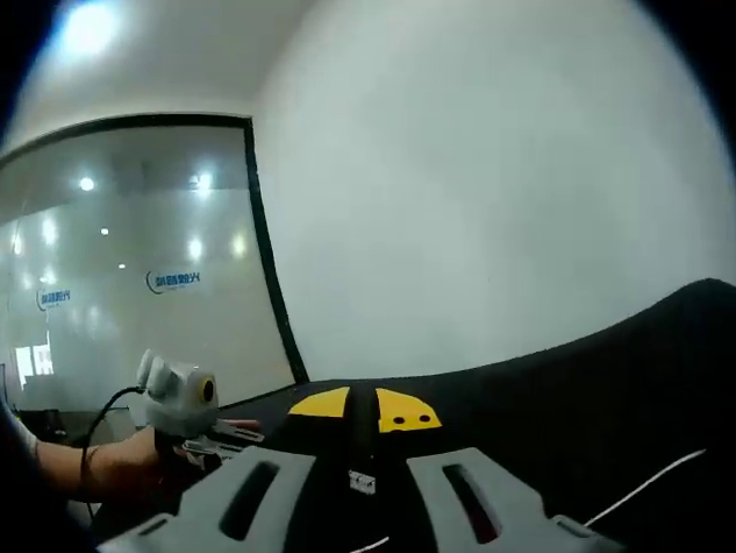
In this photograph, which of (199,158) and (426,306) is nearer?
(426,306)

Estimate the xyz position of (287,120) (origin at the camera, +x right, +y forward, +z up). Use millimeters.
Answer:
(-335, 836, 652)

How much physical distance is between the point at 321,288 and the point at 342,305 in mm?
110

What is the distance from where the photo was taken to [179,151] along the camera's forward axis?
2.873ft

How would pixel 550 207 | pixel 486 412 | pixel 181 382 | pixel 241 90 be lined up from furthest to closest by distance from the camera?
pixel 241 90
pixel 550 207
pixel 486 412
pixel 181 382

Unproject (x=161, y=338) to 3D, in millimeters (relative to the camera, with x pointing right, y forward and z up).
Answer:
(-770, 648, -232)

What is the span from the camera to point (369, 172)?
0.558m

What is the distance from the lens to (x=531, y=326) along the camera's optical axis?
1.108ft

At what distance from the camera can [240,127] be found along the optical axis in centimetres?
116.3

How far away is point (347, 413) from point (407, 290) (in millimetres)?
456

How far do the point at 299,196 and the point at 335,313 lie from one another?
1.401 ft

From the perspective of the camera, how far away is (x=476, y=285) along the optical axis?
411mm

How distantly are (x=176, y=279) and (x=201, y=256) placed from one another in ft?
0.502

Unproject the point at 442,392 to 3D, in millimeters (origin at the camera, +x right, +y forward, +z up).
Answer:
(125, 365, -195)

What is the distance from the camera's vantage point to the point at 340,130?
24.10 inches

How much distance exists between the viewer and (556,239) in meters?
0.292

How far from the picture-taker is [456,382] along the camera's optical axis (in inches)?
15.14

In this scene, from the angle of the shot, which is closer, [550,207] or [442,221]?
[550,207]

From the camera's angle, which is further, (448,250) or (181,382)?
(448,250)

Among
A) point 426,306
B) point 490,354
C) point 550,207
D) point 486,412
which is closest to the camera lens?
point 486,412

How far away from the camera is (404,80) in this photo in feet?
1.400

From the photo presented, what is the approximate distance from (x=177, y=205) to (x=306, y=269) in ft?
2.345

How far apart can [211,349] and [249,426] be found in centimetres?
73.1
